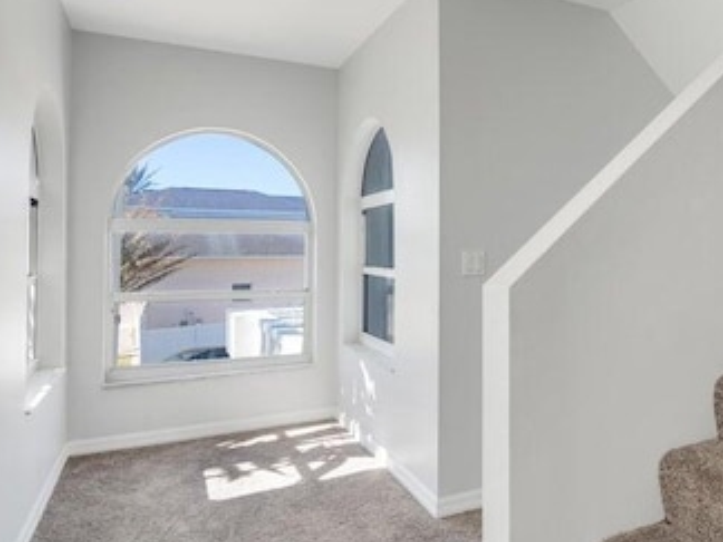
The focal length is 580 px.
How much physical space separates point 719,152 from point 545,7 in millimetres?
1642

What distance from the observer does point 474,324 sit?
8.96 feet

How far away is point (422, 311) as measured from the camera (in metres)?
2.83

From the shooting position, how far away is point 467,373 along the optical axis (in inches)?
107

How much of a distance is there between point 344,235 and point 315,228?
23 cm

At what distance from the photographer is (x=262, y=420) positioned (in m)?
4.08

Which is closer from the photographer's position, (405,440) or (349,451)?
(405,440)

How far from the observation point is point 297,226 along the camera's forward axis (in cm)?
418

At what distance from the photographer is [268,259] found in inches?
165

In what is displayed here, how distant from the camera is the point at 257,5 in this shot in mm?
3183

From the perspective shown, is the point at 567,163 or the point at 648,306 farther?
the point at 567,163

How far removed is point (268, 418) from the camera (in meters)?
4.10

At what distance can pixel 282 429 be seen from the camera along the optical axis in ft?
13.3

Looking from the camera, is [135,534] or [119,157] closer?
[135,534]

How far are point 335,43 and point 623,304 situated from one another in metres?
2.85

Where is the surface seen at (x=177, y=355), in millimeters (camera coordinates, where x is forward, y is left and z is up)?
(4097, 1156, -545)

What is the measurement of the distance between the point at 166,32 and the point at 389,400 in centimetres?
256

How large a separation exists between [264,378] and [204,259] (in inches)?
34.8

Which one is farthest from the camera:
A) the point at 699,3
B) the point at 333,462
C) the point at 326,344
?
the point at 326,344

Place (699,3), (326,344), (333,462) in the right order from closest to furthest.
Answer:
1. (699,3)
2. (333,462)
3. (326,344)

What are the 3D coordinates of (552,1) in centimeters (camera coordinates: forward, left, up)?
(280, -99, 140)

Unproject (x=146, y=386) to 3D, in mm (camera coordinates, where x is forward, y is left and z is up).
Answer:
(3907, 1279, -707)

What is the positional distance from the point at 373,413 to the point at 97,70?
2647 mm
